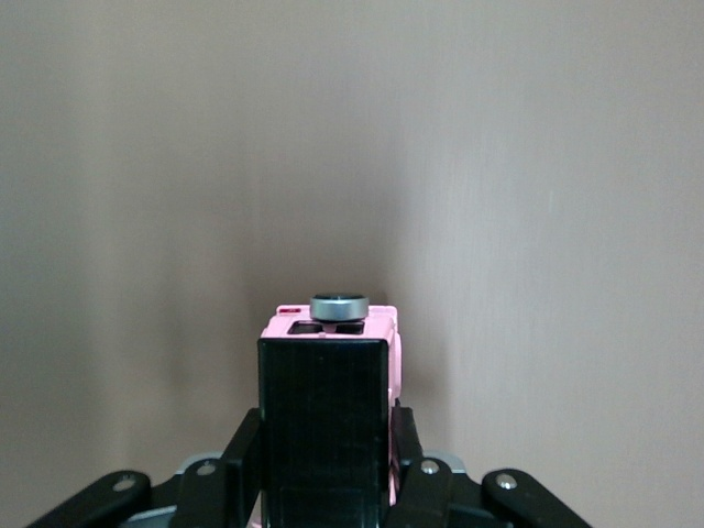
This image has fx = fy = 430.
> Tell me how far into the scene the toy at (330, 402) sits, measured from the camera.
5.4 inches
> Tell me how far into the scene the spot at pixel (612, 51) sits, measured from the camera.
7.0 inches
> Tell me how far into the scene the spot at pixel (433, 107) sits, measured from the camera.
7.2 inches
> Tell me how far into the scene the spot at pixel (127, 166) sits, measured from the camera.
7.4 inches
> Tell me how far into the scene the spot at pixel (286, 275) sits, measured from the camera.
7.4 inches
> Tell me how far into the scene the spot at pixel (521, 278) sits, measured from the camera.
7.2 inches
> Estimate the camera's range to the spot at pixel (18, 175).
7.5 inches
